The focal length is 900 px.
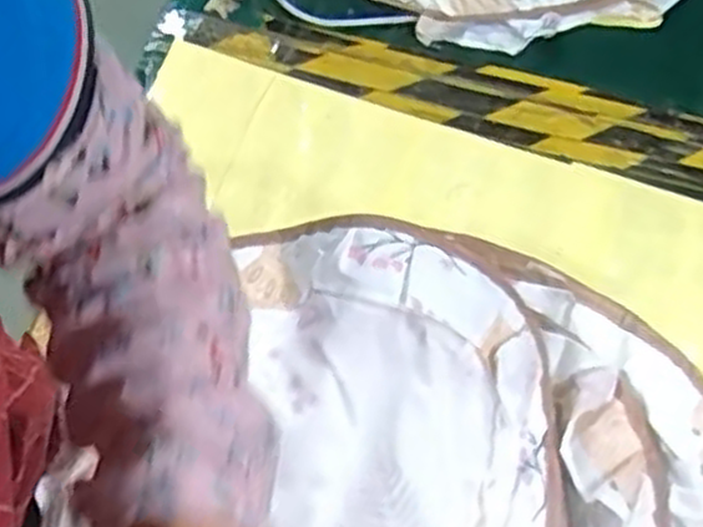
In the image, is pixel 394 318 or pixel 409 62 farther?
pixel 409 62

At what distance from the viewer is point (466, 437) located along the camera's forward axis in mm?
552

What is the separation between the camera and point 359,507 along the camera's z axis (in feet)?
1.735

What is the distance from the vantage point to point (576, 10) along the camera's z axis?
0.781 meters

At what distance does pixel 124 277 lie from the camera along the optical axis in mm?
349

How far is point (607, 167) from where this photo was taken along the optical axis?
2.434 ft

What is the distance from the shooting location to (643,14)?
2.608 ft

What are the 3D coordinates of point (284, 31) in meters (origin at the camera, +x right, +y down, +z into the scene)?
(-0.057, -0.196, 0.752)

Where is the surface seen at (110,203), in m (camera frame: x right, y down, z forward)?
(-0.098, -0.024, 0.357)

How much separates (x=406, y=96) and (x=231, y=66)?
146 millimetres

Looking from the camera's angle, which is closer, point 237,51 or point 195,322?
point 195,322

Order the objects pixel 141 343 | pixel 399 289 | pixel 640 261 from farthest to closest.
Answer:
1. pixel 640 261
2. pixel 399 289
3. pixel 141 343

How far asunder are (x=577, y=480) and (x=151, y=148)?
34.4 centimetres

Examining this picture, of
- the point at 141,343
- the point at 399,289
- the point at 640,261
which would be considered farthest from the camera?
the point at 640,261

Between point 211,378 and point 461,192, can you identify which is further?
point 461,192

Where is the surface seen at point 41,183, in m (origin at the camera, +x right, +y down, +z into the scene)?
(-0.117, -0.030, 0.331)

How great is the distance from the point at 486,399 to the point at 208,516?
27.6 centimetres

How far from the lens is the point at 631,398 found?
1.902 feet

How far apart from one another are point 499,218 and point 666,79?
0.202 m

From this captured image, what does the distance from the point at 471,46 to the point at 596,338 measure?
286mm

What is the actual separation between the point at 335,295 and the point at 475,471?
0.137 meters

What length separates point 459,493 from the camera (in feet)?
1.817

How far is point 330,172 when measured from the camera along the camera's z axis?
0.726 metres
